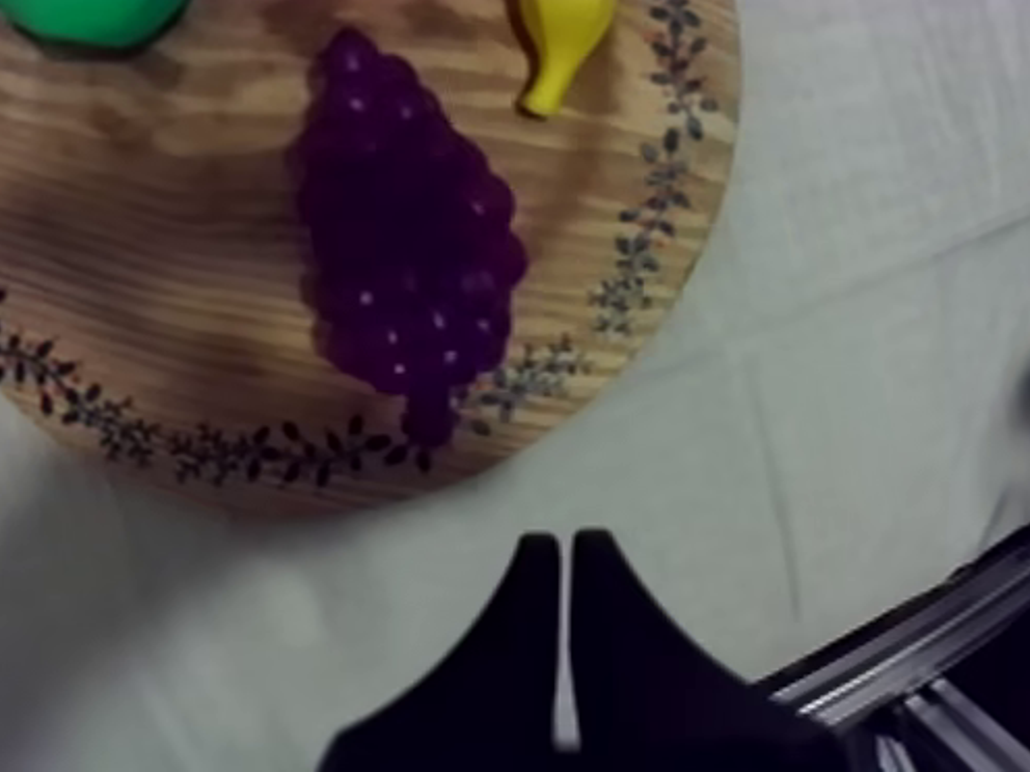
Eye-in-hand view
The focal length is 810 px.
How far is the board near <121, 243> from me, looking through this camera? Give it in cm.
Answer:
Approximately 25.8cm
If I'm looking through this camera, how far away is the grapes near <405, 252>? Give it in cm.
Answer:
Approximately 23.0cm
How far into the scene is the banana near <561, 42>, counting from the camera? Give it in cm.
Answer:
Approximately 25.9cm
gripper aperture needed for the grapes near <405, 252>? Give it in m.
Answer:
Approximately 0.063m
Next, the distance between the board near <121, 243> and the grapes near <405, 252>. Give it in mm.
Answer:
Approximately 117mm
